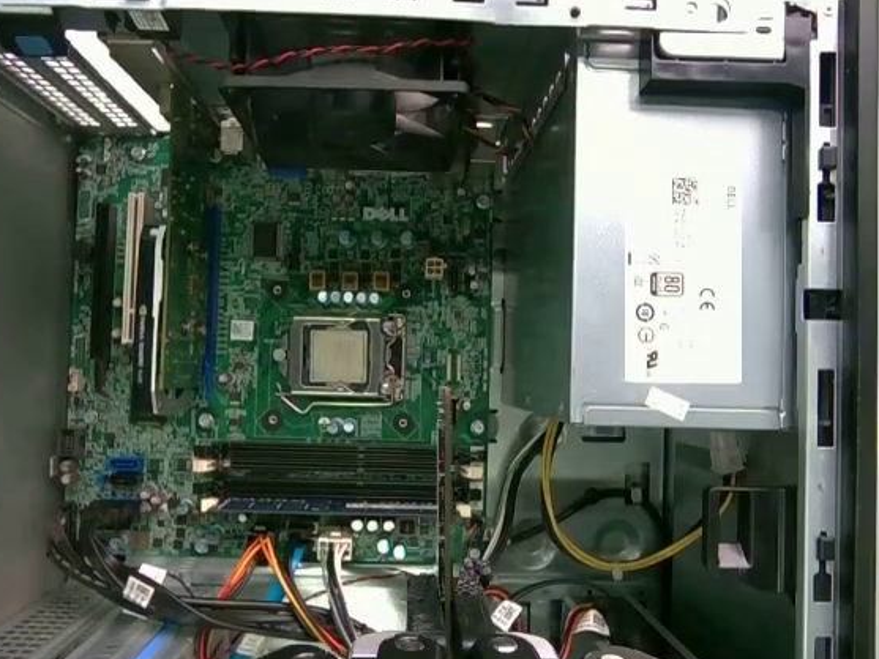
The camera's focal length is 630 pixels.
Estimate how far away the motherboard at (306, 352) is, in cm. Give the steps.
Actual size ≈ 24.1 cm
Edges: (73, 334), (489, 367)
Size in pixels = √((489 - 73)² + (367 - 334)²) = 417 px
Distance from the camera = focal length × actual size / size in pixels = 630 × 24.1 / 417 = 36.4 cm
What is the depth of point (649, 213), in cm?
22.5
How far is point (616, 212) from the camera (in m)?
0.225
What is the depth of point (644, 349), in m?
0.223
